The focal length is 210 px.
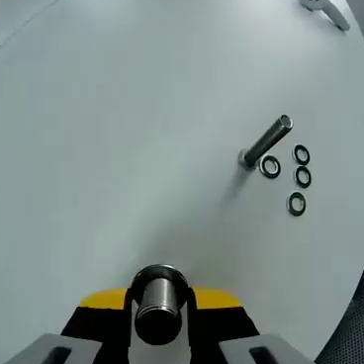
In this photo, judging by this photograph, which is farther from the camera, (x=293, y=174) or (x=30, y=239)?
(x=293, y=174)

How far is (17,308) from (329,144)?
1.092ft

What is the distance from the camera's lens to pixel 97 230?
0.137m

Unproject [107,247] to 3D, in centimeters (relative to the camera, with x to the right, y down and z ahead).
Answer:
(-5.2, 4.6, 13.5)

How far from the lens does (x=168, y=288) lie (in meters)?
0.102

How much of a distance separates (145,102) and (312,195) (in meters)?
0.164

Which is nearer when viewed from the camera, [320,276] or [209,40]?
[320,276]

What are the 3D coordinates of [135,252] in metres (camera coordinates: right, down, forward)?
(-0.031, 0.049, 0.136)

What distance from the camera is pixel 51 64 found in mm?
172

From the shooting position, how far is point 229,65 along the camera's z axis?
0.184 meters

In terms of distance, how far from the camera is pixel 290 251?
14.6 centimetres

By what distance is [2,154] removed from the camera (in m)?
0.144

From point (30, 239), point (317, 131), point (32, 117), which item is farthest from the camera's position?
point (317, 131)

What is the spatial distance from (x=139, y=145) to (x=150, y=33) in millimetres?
144

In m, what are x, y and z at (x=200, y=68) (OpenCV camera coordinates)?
(0.020, -0.108, 0.179)

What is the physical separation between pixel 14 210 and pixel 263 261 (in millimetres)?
206

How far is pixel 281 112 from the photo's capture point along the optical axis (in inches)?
6.90

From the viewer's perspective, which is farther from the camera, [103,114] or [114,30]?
[114,30]

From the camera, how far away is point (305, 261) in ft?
0.474

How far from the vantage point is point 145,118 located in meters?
0.161

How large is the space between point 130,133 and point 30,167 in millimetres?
92

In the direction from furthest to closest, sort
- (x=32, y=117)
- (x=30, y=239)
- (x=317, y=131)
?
(x=317, y=131) > (x=32, y=117) > (x=30, y=239)

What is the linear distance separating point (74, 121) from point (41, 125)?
0.035 meters
